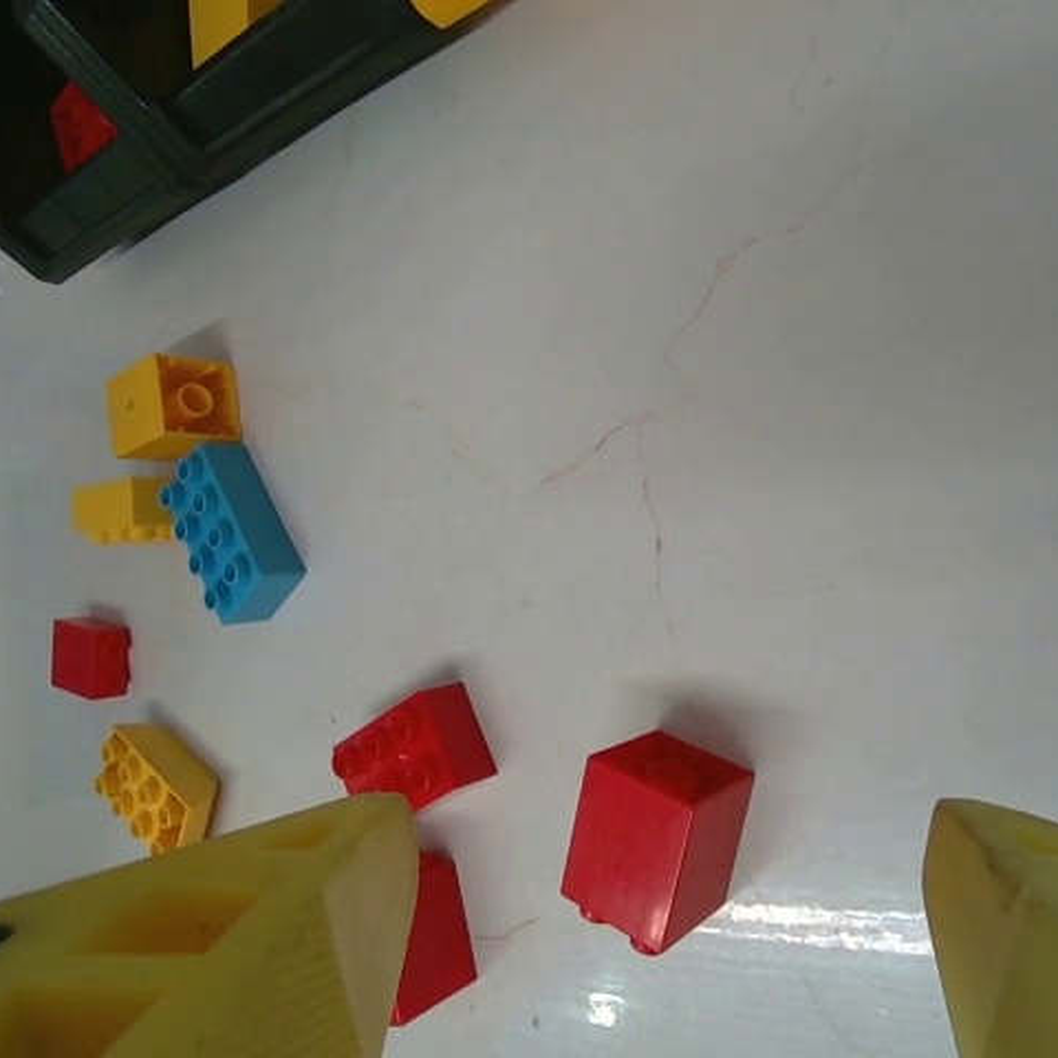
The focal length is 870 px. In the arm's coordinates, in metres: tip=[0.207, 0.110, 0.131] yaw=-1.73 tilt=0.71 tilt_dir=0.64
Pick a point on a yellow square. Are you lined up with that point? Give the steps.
Yellow square: pixel (175, 406)
Spot straight below the gripper: (950, 682)
Error right in the image ~ -0.281 m
Error up in the image ~ 0.079 m
Image right, in the arm's axes = (cos(yaw), sin(yaw)) = (cos(-1.73), sin(-1.73)) = (-0.159, -0.987)
Image up, in the arm's axes = (-sin(yaw), cos(yaw)) = (0.987, -0.159)
Move = error right * image right + error up * image up = -0.281 * (-0.159, -0.987) + 0.079 * (0.987, -0.159) = (0.123, 0.265) m
New position = tip + move = (0.207, 0.110) + (0.123, 0.265) = (0.330, 0.375) m
Length of the move = sqrt(0.123**2 + 0.265**2) = 0.292 m
Lined up (within 0.02 m)? 0.292 >= 0.02, so no
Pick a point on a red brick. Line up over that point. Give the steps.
Red brick: pixel (657, 838)
Spot straight below the gripper: (950, 682)
Error right in the image ~ -0.059 m
Error up in the image ~ -0.039 m
Image right, in the arm's axes = (cos(yaw), sin(yaw)) = (cos(-1.73), sin(-1.73)) = (-0.159, -0.987)
Image up, in the arm's axes = (-sin(yaw), cos(yaw)) = (0.987, -0.159)
Move = error right * image right + error up * image up = -0.059 * (-0.159, -0.987) + (-0.039) * (0.987, -0.159) = (-0.029, 0.064) m
New position = tip + move = (0.207, 0.110) + (-0.029, 0.064) = (0.178, 0.174) m
Length of the move = sqrt((-0.029)**2 + 0.064**2) = 0.070 m
Lined up before moving (within 0.02 m)? 0.070 >= 0.02, so no
